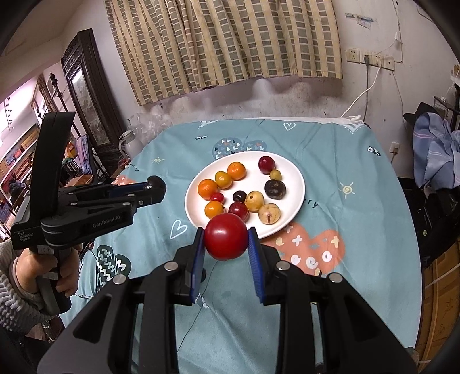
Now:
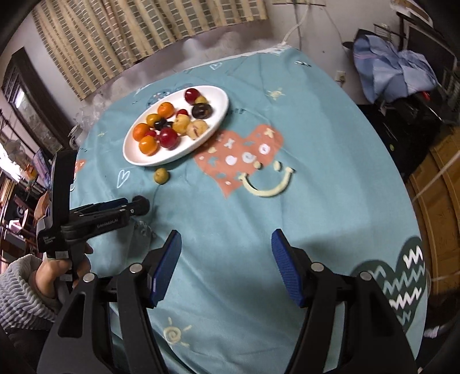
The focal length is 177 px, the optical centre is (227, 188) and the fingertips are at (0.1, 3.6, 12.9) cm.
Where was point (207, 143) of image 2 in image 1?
[276, 233]
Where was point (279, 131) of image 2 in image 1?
[343, 241]
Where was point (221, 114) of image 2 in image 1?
[296, 205]
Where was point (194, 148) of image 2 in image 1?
[264, 236]
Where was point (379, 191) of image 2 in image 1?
[399, 312]
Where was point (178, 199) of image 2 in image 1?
[236, 282]
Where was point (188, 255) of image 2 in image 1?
[236, 334]
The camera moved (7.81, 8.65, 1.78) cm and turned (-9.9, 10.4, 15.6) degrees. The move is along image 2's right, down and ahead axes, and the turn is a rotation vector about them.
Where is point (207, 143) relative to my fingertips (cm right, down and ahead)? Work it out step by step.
In image 1: (276, 233)
Lens distortion: small
Corrected for the turn = (276, 233) rotated by (9.9, -10.4, -15.6) degrees = (248, 191)
Shift in y = 191 − 143 = 48 px
Pixels from centre = 191 − 188 = 3 px
Depth = (focal length × move down − pixels from centre × move ahead) ÷ shift = (177 × 8.65 − 3 × 1.78) ÷ 48 = (1531.05 − 5.34) ÷ 48 = 1525.71 ÷ 48 = 31.8 cm
Right of the camera = (x − centre x) × depth ÷ focal length = (207 − 227) × 31.8 ÷ 177 = -3.6 cm
Down from the camera = (y − centre y) × depth ÷ focal length = (143 − 188) × 31.8 ÷ 177 = -8.1 cm
Offset = (right, down, depth) − fingertips = (-3.6, -8.1, 31.8) − (0.1, 3.6, 12.9) = (-3.7, -11.7, 18.9) cm
Between the fingers? no
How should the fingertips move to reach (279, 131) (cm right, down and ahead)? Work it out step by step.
In image 1: (343, 241)
Lens distortion: too large to triangulate
Depth by eye ≈ 26.9 cm
Right of the camera ≈ 8.4 cm
Down from the camera ≈ -9.2 cm
Offset = (right, down, depth) − fingertips = (8.4, -9.2, 26.9) − (0.1, 3.6, 12.9) = (8.3, -12.8, 14.0) cm
Between the fingers? no
